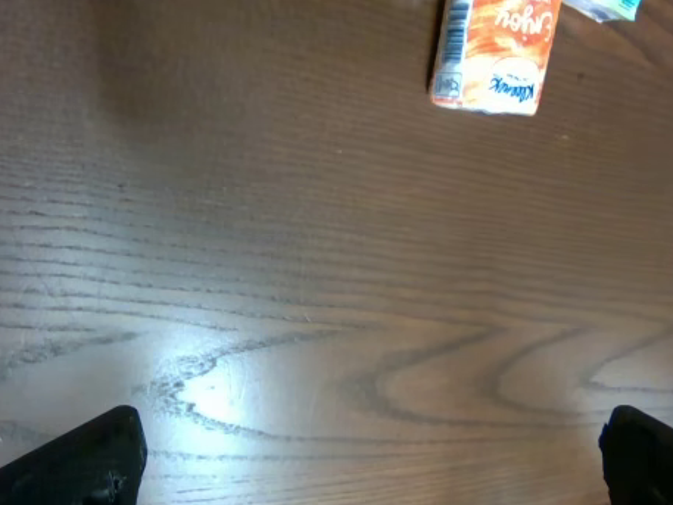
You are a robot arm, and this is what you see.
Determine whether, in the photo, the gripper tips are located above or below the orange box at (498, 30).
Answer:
below
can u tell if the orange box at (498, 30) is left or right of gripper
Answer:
right
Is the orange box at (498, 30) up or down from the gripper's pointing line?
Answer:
up
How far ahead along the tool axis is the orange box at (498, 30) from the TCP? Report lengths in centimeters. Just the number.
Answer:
17.5
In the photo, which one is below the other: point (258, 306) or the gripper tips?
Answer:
the gripper tips
